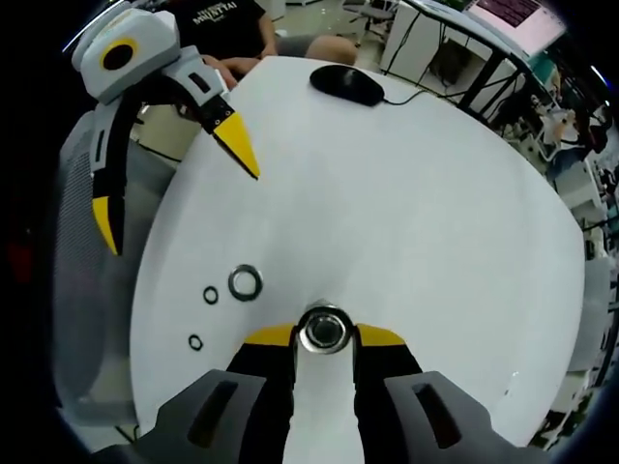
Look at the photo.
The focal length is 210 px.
The black mouse at <348, 85> is how far from the spot at <401, 286>?
[A] 28 mm
[B] 59 mm
[C] 124 mm
[D] 260 mm
Answer: D
The large washer at <233, 283> is how far from the spot at <154, 245>?
[A] 118 mm
[B] 243 mm
Answer: A
The spot at <290, 67> is how far from the spot at <157, 232>?
[A] 213 mm
[B] 325 mm
[C] 496 mm
Answer: B
The spot at <404, 336> is how far from the spot at <225, 141>?
[A] 228 mm
[B] 144 mm
Answer: A
I'm trying to tell which is farther from the camera, the black mouse at <348, 85> or the large washer at <233, 283>.
[A] the black mouse
[B] the large washer
Answer: A
Please report how much more distance separates the camera from the spot at <290, 67> than from the spot at <404, 336>.
[A] 82 mm
[B] 44 mm
Answer: A
